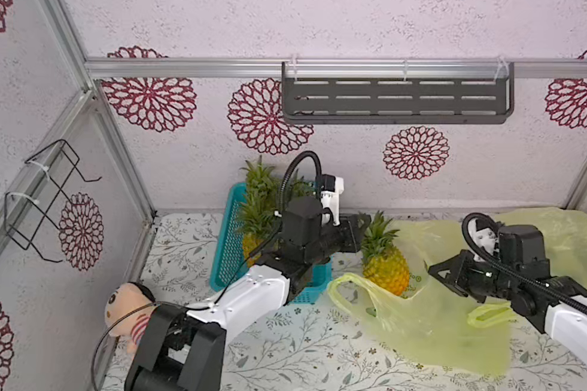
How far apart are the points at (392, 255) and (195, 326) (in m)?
0.487
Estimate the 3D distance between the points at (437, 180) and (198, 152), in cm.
63.3
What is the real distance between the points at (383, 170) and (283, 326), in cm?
49.0
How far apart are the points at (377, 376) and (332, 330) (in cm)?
14.4
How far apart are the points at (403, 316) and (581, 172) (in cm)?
70.1
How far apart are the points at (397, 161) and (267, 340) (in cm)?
56.7
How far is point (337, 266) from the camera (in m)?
1.126
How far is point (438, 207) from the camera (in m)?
1.285
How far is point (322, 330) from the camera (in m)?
1.006
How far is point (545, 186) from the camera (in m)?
1.243
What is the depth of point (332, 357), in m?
0.968
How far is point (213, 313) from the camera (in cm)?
55.0
